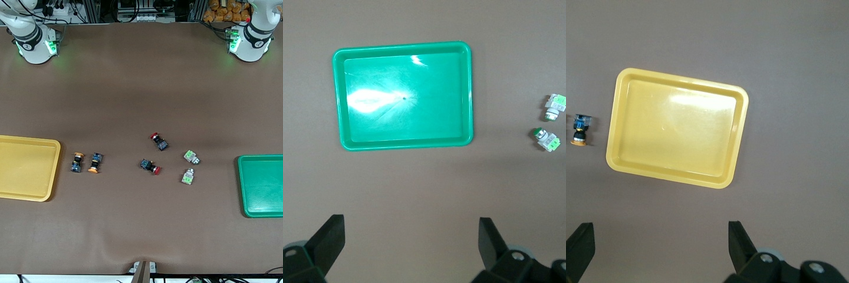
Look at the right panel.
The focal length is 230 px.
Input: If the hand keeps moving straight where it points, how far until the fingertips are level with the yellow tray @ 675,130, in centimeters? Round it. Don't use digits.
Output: forty-five centimetres
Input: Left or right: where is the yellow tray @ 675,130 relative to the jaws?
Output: right
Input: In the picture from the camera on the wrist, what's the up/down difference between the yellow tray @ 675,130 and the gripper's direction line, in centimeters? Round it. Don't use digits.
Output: up four centimetres
